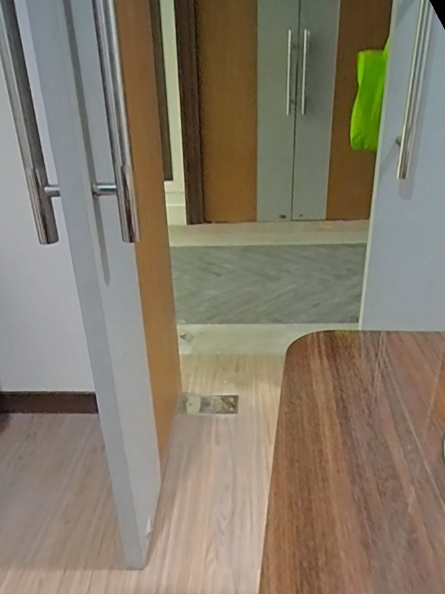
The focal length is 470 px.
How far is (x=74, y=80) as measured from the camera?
733mm

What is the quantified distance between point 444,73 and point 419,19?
6.51 inches

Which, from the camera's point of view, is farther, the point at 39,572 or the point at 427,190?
the point at 427,190

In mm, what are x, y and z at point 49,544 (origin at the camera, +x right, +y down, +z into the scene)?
(-508, 726, 1365)

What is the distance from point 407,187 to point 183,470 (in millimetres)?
1181

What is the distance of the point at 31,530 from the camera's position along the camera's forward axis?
1407 mm

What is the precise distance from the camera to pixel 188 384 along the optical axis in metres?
2.050

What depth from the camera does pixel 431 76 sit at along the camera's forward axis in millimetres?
1288

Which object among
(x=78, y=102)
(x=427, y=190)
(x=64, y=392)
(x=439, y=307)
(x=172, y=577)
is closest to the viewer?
(x=78, y=102)

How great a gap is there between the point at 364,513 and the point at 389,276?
1.213m

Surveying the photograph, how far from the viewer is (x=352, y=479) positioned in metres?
0.553

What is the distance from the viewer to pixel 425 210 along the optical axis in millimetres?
1487

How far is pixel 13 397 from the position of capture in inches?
76.79

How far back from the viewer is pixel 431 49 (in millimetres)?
1246

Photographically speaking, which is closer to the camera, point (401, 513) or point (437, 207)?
point (401, 513)

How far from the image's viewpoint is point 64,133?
2.533ft

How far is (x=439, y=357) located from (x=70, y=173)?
72.0 centimetres

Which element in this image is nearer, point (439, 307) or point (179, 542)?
point (179, 542)

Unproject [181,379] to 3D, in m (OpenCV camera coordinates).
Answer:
(-0.177, 0.353, 2.000)

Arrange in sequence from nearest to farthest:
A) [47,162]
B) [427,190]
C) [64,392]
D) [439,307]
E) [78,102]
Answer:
[78,102]
[47,162]
[427,190]
[439,307]
[64,392]

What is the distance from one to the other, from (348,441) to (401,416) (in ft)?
0.331

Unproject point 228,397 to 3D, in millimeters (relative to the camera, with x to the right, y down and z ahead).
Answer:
(27, 423, 1952)

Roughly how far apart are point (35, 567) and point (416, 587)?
3.962 ft
